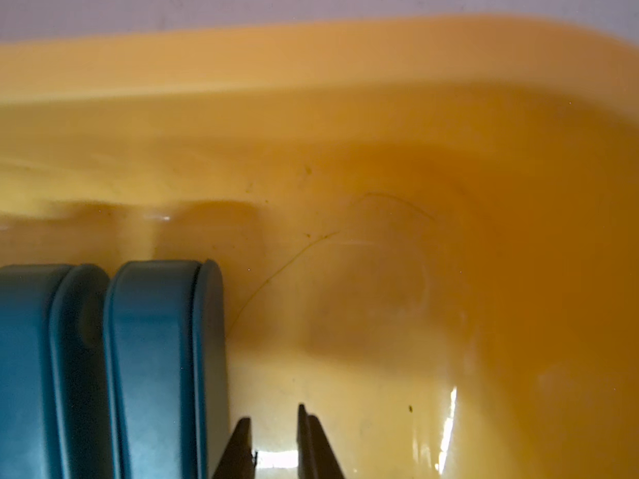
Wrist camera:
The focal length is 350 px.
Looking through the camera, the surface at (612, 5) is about 11 cm away.
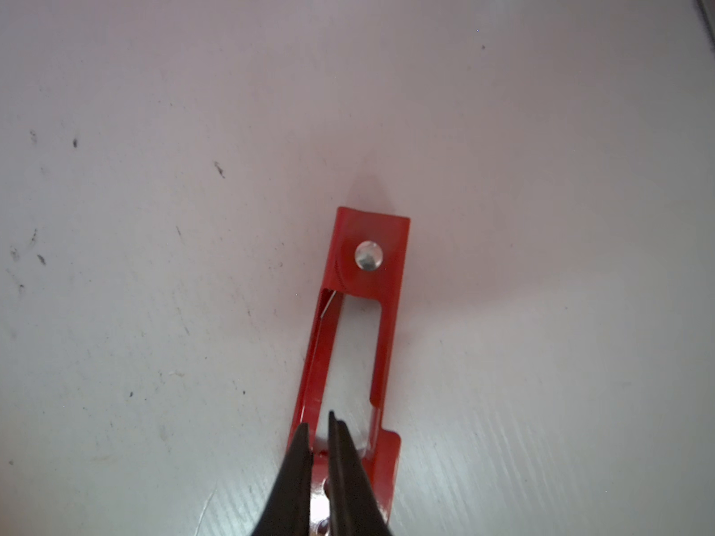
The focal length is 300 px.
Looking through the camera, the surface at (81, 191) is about 13 cm away.
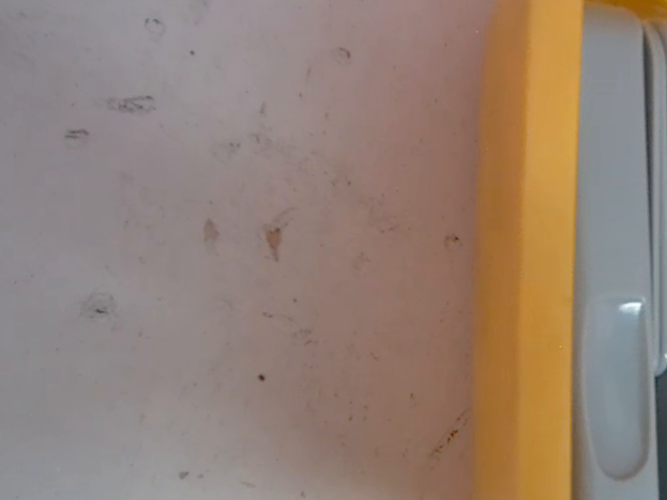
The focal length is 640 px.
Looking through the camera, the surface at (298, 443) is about 14 cm away.
